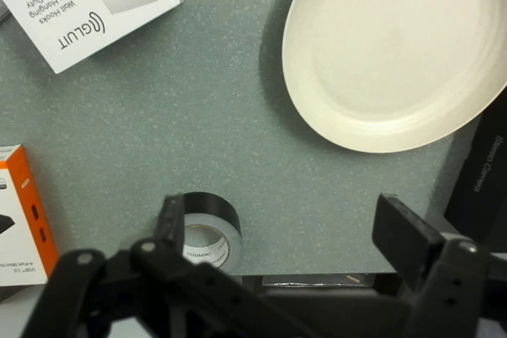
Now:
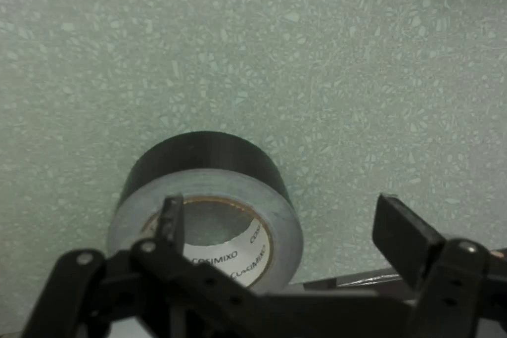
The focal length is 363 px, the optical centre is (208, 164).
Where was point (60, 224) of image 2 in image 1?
[122, 224]
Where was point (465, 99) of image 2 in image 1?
[326, 199]
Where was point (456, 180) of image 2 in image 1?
[321, 235]
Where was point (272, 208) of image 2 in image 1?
[231, 234]
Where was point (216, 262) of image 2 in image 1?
[200, 257]
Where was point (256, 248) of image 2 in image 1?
[220, 252]
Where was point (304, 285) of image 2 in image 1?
[242, 278]
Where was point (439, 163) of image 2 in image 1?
[314, 226]
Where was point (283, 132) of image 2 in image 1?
[243, 199]
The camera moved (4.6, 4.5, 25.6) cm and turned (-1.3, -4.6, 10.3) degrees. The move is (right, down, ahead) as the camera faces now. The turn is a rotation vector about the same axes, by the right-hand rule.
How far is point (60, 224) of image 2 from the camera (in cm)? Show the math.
In image 1: (122, 224)
Lens distortion: small
With the camera's turn undone = (122, 224) rotated by (1.3, 4.6, -10.3) degrees = (163, 226)
Disparity in x = 163 - 60 = 103 px
Pixels from centre = 163 - 208 = -45 px
Depth = (focal length * move right - pixels from centre * move ahead) / disparity = (363 * 4.6 - (-45) * 25.6) / 103 = (1669.8 - (-1152)) / 103 = 2821.8 / 103 = 27.4 cm
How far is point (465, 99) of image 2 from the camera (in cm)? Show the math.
In image 1: (326, 199)
Lens distortion: small
With the camera's turn undone = (326, 199) rotated by (1.3, 4.6, -10.3) degrees = (363, 167)
Disparity in x = 363 - 465 = -102 px
Pixels from centre = 363 - 208 = 155 px
Depth = (focal length * move right - pixels from centre * move ahead) / disparity = (363 * 4.6 - 155 * 25.6) / (-102) = (1669.8 - 3968) / (-102) = -2298.2 / (-102) = 22.5 cm
